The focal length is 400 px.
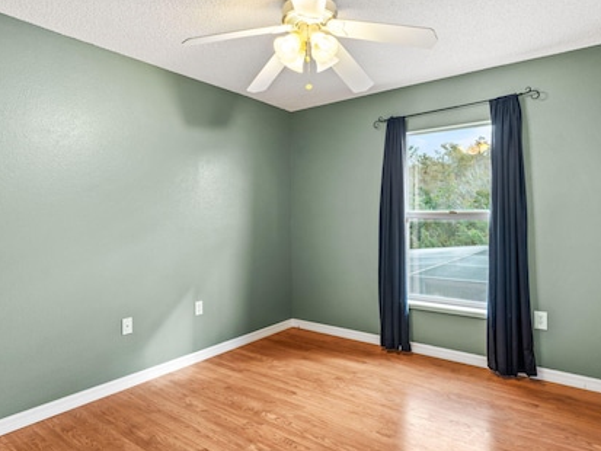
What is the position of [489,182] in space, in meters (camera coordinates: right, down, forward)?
(1.56, -0.36, 3.26)

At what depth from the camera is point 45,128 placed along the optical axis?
256 centimetres

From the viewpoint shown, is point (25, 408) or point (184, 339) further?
point (184, 339)

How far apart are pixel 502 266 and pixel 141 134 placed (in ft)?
9.68

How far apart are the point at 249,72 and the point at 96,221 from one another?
5.39 ft

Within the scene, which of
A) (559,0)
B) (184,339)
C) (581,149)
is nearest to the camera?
(559,0)

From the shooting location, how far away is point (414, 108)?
11.9ft

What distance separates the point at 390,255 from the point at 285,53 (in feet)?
7.24

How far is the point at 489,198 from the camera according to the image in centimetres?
324

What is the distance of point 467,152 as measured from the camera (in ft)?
11.1

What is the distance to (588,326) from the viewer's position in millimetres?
2830

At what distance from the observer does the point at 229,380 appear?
3.11 meters

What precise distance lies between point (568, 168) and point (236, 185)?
2.76 metres

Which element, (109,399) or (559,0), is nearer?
(559,0)

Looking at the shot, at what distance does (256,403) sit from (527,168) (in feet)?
8.58

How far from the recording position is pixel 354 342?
3997mm

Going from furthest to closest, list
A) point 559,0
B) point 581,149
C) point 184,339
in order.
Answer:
point 184,339
point 581,149
point 559,0

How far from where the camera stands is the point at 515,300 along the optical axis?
301cm

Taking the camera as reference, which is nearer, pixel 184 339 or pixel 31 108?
pixel 31 108

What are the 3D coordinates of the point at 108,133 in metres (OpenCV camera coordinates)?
(-1.37, -0.67, 2.88)

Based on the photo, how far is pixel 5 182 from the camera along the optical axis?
2396 mm

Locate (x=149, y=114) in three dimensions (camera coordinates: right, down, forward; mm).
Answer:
(-1179, -875, 3128)

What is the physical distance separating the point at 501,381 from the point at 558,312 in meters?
0.66
